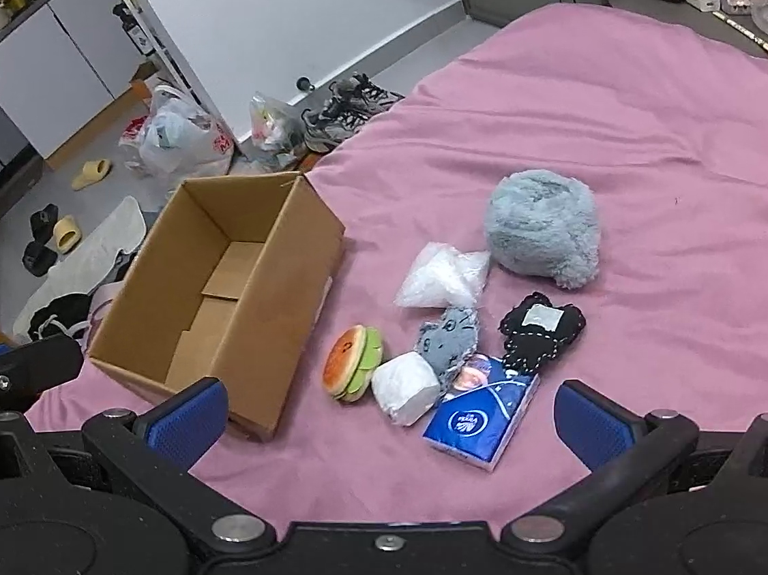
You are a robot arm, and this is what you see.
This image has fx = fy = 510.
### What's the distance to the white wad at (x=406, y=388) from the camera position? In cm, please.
32.7 cm.

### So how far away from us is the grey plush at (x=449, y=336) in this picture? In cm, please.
34.7 cm.

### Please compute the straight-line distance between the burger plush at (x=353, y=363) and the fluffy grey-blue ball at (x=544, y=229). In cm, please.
16.0 cm.

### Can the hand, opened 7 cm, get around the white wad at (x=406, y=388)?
Yes.

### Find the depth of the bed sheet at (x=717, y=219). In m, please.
0.336 m.

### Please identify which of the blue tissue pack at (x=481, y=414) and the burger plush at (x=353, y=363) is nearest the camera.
The blue tissue pack.

